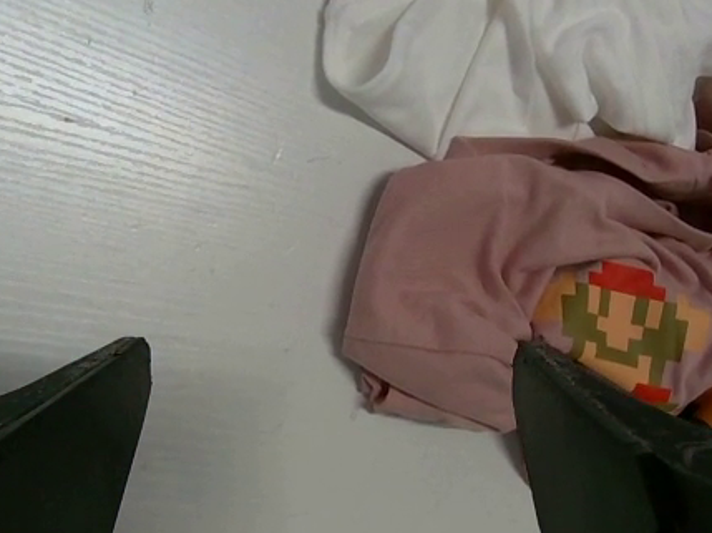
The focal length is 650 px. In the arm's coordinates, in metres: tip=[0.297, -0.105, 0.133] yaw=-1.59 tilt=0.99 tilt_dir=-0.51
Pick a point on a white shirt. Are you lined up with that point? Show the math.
White shirt: at (563, 10)
Where the gripper would land if lowered vertically: (155, 310)
Error right in the picture: about 0.185 m
Error up in the picture: about 0.137 m
Picture right, in the arm's axes = (cos(yaw), sin(yaw)) = (cos(-1.59), sin(-1.59)) = (-0.019, -1.000)
Picture up, in the arm's axes = (-sin(yaw), cos(yaw)) = (1.000, -0.019)
Move = error right * picture right + error up * picture up = 0.185 * (-0.019, -1.000) + 0.137 * (1.000, -0.019) = (0.133, -0.188) m
Goal = tip + move = (0.297, -0.105) + (0.133, -0.188) = (0.430, -0.293) m
Length of the move = sqrt(0.133^2 + (-0.188)^2) = 0.230 m
Lined up (within 0.02 m)? 0.230 >= 0.02, so no
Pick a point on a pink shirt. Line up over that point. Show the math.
Pink shirt: at (497, 268)
Where the gripper would land if lowered vertically: (155, 310)
Error right in the picture: about 0.149 m
Error up in the picture: about 0.014 m
Picture right, in the arm's axes = (cos(yaw), sin(yaw)) = (cos(-1.59), sin(-1.59)) = (-0.019, -1.000)
Picture up, in the arm's axes = (-sin(yaw), cos(yaw)) = (1.000, -0.019)
Move = error right * picture right + error up * picture up = 0.149 * (-0.019, -1.000) + 0.014 * (1.000, -0.019) = (0.011, -0.149) m
Goal = tip + move = (0.297, -0.105) + (0.011, -0.149) = (0.308, -0.254) m
Length of the move = sqrt(0.011^2 + (-0.149)^2) = 0.149 m
Lined up before moving (within 0.02 m)? 0.149 >= 0.02, so no
